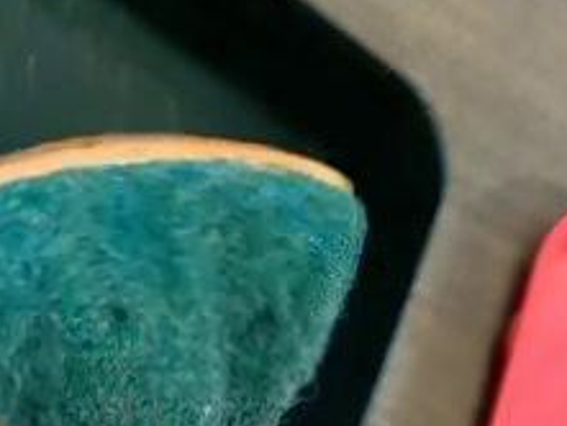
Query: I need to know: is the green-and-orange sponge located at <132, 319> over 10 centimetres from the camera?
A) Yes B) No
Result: B) No
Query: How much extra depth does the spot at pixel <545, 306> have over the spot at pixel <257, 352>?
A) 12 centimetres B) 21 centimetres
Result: B) 21 centimetres
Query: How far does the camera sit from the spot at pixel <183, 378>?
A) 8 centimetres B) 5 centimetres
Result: A) 8 centimetres
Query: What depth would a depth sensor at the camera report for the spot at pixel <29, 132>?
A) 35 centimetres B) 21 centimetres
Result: B) 21 centimetres
